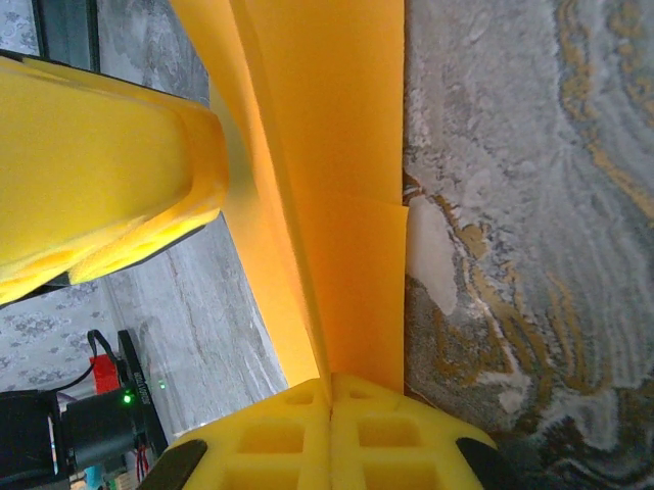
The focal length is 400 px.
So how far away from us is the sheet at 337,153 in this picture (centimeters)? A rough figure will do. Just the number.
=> 8
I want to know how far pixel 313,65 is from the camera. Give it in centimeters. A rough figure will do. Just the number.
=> 8
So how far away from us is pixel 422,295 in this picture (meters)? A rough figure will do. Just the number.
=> 0.08
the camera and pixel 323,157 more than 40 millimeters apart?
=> yes
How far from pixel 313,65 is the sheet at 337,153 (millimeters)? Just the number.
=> 19
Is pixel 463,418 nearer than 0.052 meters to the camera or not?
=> no
